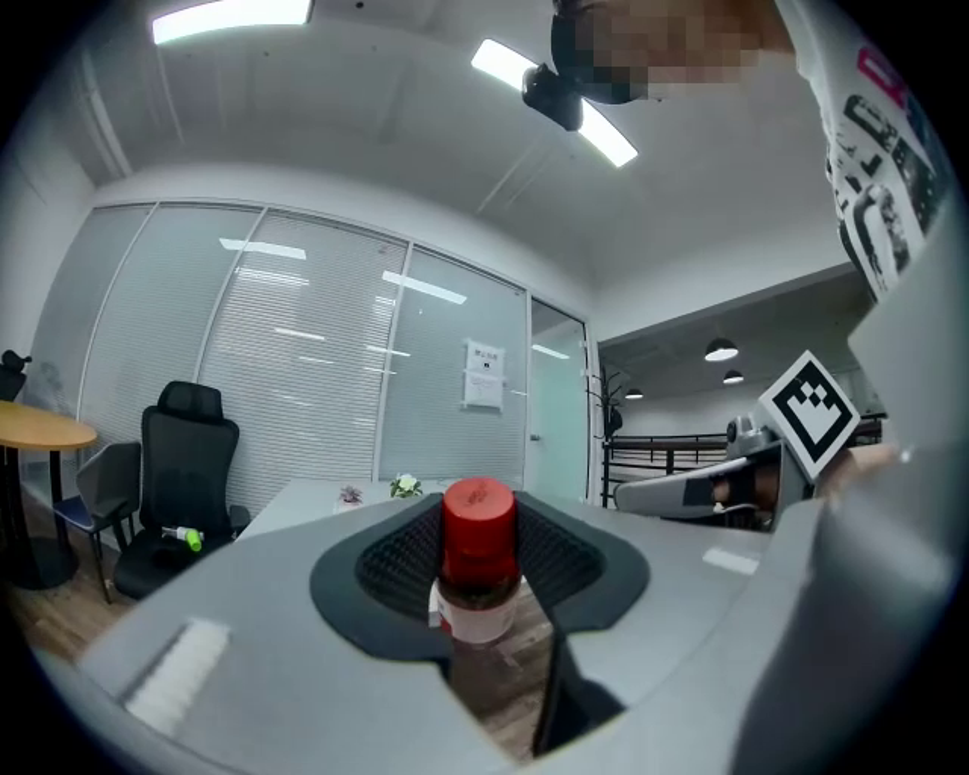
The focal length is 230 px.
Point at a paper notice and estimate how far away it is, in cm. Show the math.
Pixel: (483, 376)
Opposite edges: (481, 406), (487, 345)
Size in pixels = √((487 − 481)² + (406 − 345)²) = 61 px
Physical size ≈ 45.2 cm
Depth = focal length × physical size / size in pixels = 230 × 45.2 / 61 = 170.4 cm
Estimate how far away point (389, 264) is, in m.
1.387
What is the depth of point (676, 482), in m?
0.119
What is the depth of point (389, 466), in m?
1.224
